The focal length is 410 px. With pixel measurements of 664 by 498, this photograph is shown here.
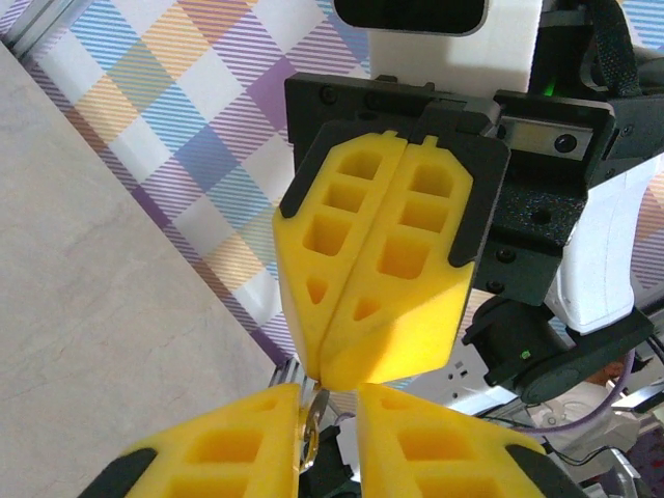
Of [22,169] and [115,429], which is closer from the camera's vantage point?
[115,429]

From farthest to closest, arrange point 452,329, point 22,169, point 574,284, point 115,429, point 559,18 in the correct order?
point 22,169, point 115,429, point 574,284, point 559,18, point 452,329

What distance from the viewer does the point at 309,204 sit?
10.3cm

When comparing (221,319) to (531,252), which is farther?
(221,319)

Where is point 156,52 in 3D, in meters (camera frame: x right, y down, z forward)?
(-0.289, -0.337, 0.686)

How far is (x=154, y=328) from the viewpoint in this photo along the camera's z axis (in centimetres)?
53.8

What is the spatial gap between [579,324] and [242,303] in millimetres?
595

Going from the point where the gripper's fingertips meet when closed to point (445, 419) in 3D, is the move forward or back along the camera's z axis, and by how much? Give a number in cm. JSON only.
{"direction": "back", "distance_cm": 2.1}

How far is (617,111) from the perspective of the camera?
0.604 feet

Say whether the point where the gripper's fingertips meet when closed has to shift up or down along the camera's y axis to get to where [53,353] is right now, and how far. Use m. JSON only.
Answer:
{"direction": "down", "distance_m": 0.067}

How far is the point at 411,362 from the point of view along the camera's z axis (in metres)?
0.10

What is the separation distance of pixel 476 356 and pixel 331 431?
20.2 centimetres

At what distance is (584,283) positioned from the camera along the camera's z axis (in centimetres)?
30.7

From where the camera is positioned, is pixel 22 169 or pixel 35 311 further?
pixel 22 169

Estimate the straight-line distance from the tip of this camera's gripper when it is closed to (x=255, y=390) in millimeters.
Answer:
593

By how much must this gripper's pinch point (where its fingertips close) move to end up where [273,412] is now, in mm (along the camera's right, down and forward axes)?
(-11, -5, -17)

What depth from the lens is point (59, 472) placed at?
0.34 metres

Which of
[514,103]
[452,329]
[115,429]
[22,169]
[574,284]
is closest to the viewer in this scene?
[452,329]

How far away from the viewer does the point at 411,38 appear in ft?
0.41

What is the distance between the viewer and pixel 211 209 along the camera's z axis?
0.75m

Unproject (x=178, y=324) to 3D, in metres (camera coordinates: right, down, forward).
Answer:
(-0.212, 0.106, 0.584)

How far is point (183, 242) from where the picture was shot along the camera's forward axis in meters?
0.77

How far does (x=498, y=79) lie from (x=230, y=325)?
2.085 ft

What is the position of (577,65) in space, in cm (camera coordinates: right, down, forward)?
(11.8, -8.6, 18.9)

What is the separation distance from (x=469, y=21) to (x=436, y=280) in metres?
0.07

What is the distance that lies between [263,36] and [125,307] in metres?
0.47

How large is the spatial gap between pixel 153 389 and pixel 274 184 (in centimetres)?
39.5
